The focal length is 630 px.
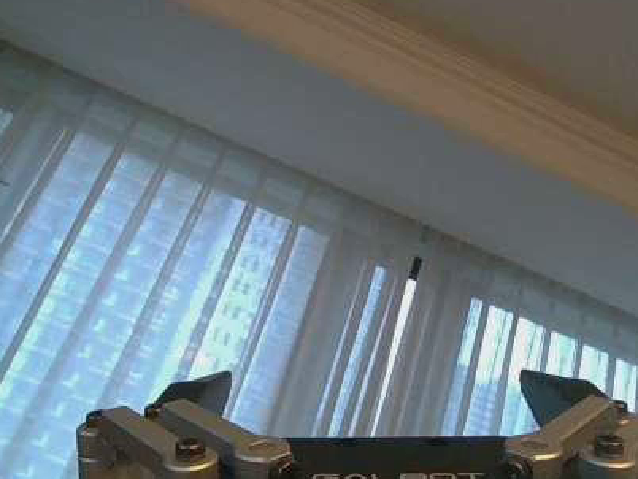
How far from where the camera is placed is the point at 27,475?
80.17 inches

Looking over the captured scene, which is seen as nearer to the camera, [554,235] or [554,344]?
[554,235]

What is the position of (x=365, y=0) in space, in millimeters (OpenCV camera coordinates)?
(138, -703, 1821)

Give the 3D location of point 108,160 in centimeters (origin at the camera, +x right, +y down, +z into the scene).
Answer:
(-81.5, -30.7, 245.0)

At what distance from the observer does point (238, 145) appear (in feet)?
8.57

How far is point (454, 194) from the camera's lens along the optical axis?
7.187 feet

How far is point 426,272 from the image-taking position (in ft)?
8.84

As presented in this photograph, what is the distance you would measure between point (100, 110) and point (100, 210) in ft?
1.39

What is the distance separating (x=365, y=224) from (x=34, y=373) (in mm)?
1380

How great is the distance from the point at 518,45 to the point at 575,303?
58.63 inches

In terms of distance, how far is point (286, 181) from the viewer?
2.62m

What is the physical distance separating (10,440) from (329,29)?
165.3 cm

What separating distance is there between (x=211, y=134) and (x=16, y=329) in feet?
3.42

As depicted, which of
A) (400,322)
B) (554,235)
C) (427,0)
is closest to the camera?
(427,0)

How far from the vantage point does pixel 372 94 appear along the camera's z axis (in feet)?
5.98

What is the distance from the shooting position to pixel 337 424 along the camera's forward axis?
7.745 feet

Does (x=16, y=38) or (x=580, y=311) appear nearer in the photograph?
(x=16, y=38)

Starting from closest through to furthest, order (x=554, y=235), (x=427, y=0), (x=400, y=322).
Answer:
(x=427, y=0)
(x=554, y=235)
(x=400, y=322)

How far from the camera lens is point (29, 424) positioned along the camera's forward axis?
2085mm

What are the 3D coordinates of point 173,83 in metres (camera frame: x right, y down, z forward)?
(-0.498, -0.539, 2.159)

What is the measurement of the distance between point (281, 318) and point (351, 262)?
15.09 inches

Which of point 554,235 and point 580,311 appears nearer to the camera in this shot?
point 554,235

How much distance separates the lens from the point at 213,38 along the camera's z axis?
1.84 meters
